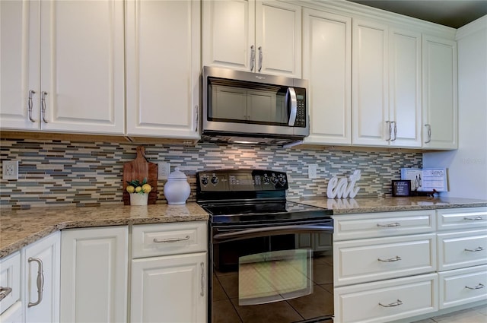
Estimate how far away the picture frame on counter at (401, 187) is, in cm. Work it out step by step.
Opposite edges: (391, 188), (410, 188)
Physical span ≈ 18.8 cm
Span in pixels = 410 - 391 = 19 px
Focal length ≈ 270 px
Distance = focal length * physical span / span in pixels = 270 * 18.8 / 19 = 267.2 cm
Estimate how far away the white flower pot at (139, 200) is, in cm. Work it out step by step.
Opposite edges: (129, 199), (148, 199)
Physical span ≈ 12.3 cm
Span in pixels = 148 - 129 = 19 px
Distance = focal length * physical span / span in pixels = 270 * 12.3 / 19 = 174.8 cm
